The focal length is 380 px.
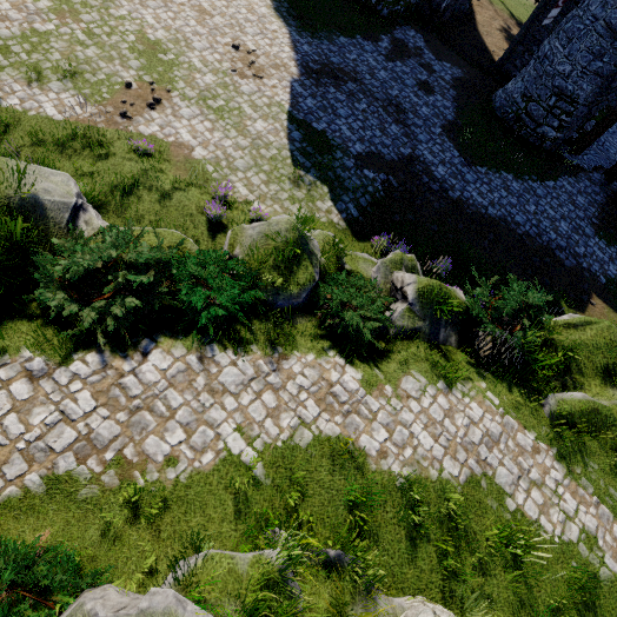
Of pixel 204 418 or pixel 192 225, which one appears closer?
pixel 204 418

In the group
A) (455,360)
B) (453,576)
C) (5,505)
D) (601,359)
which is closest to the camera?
(5,505)

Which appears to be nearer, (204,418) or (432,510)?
(204,418)

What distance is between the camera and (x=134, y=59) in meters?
13.4

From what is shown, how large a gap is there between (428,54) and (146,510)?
931 inches

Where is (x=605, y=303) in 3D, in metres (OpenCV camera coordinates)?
(12.23, -0.25, 15.01)

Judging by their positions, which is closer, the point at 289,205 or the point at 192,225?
the point at 192,225

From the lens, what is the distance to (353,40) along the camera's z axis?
1836cm

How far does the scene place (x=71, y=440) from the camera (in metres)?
6.06

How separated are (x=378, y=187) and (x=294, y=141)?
11.7 ft

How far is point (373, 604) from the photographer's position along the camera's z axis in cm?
616

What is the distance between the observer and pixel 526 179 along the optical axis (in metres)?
17.2

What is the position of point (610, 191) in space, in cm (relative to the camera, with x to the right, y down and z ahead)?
(1541, -601, 1835)

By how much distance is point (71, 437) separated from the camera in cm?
607

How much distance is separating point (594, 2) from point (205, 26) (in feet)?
52.7

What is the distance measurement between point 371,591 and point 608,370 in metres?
8.77

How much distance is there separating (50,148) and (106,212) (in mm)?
3031

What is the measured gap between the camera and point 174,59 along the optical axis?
1393 cm

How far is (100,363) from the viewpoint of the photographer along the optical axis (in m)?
6.64

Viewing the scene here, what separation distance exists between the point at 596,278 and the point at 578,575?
12419mm

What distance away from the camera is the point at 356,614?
5.53m

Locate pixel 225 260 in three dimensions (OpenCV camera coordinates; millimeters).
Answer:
(-1833, -1087, 8428)

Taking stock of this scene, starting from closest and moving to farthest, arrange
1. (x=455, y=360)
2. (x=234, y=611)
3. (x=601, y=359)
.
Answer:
(x=234, y=611) < (x=455, y=360) < (x=601, y=359)
